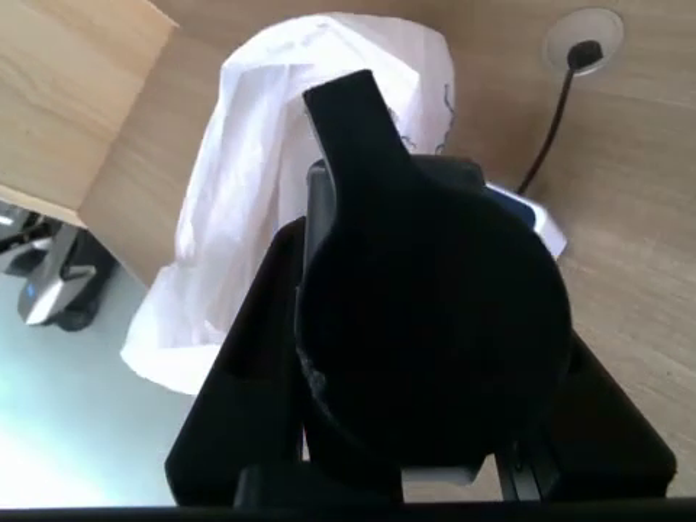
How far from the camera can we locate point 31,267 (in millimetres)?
1812

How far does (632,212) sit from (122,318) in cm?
179.3

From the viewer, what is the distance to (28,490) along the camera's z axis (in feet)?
5.765

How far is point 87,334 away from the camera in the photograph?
185.0 cm

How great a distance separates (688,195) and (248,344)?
31.7cm

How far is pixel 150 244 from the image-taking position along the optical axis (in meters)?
0.580

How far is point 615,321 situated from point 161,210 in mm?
506

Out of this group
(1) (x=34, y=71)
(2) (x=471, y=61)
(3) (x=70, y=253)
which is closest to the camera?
(2) (x=471, y=61)

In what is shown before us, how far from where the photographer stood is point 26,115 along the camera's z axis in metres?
0.612

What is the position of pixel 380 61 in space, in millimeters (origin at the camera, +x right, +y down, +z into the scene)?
(23, -139, 329)

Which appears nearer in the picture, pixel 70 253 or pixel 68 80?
pixel 68 80

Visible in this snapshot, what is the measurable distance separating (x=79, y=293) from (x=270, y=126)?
1.630 m

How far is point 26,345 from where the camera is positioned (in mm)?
2059

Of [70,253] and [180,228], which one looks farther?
[70,253]

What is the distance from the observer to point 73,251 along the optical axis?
5.463 feet

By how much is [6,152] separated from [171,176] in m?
0.231

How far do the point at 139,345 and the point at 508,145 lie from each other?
33.8 centimetres

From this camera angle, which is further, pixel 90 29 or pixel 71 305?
pixel 71 305

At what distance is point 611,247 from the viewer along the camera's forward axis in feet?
1.020

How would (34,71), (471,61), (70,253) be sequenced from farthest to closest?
(70,253), (34,71), (471,61)

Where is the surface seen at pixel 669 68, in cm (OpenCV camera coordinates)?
(22.0, -13.2, 32.3)

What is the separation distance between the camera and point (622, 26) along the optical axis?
348 millimetres

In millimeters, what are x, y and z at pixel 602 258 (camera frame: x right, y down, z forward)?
(168, -1, 312)
